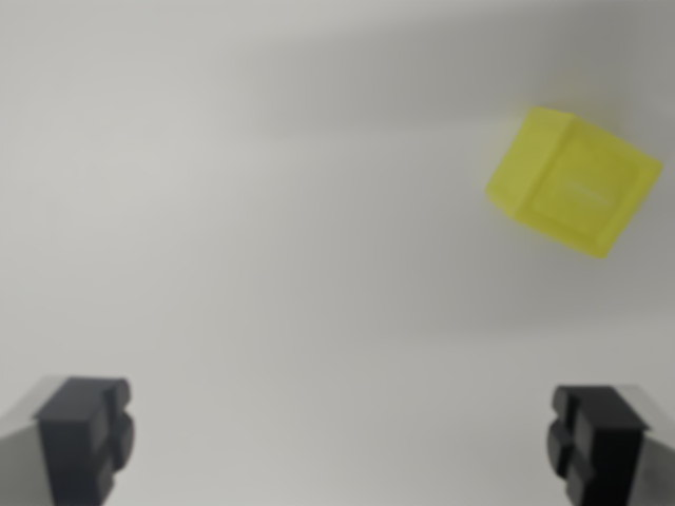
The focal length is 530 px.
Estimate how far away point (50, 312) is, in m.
0.33
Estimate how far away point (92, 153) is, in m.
0.30
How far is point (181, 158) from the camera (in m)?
0.30
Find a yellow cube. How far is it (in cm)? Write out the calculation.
Location: (575, 181)
Endpoints: (510, 146), (632, 216)
Size in pixels = sqrt((632 - 510)**2 + (216 - 146)**2) = 141 px
Actual size ~ 7.1 cm
Depth = focal length * actual size / size in pixels = 530 * 7.1 / 141 = 26.7 cm
